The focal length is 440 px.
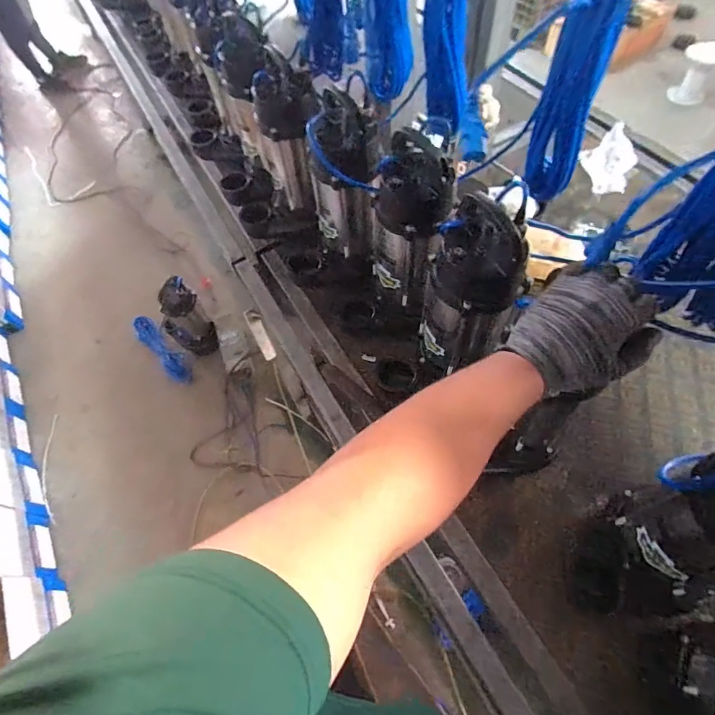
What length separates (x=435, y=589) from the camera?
2.233ft

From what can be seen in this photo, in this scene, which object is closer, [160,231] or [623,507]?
[623,507]

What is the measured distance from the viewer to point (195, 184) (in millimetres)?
1230

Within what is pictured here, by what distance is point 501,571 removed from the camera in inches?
26.21

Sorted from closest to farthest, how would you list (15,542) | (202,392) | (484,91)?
(484,91), (15,542), (202,392)

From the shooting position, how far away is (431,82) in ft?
2.261

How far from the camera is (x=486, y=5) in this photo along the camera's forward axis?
2.790ft

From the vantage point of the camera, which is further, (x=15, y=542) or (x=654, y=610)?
(x=15, y=542)

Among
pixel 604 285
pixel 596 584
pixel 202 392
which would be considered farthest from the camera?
pixel 202 392

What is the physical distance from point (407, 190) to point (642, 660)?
2.273ft

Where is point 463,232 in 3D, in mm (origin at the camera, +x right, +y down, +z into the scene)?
(139, -164, 571)

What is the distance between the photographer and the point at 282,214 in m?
0.967

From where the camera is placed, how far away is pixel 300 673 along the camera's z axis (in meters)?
0.196

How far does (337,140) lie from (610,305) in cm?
52.1

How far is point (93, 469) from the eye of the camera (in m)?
1.589

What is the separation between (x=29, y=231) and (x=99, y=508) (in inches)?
65.90

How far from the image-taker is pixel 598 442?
32.55 inches

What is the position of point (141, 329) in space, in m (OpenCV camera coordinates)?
(-0.949, -0.122, 1.912)

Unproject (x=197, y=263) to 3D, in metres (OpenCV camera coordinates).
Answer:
(-0.809, -0.477, 2.205)

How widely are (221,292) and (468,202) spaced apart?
1.845m

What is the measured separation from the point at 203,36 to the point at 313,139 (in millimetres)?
514

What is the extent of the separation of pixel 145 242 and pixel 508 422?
8.142ft

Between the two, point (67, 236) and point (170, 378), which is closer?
point (170, 378)
